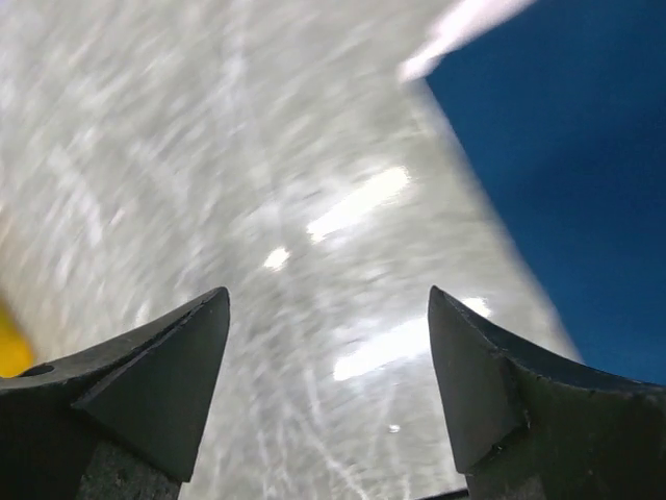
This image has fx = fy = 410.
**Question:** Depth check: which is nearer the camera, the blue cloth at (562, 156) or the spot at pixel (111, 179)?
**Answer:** The blue cloth at (562, 156)

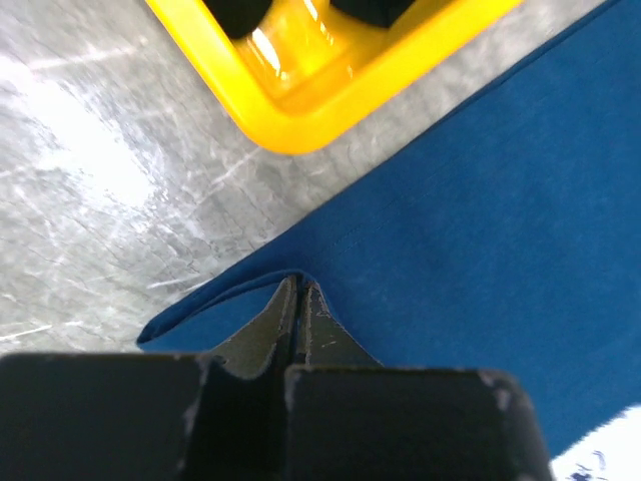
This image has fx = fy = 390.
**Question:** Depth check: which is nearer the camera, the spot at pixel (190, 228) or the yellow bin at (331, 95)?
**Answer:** The yellow bin at (331, 95)

